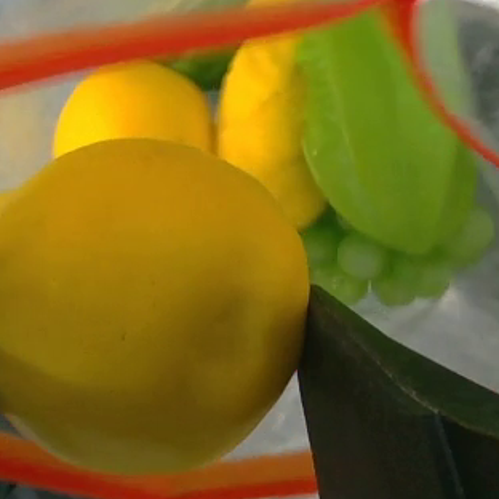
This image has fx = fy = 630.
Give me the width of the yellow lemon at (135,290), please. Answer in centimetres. 6.6 cm
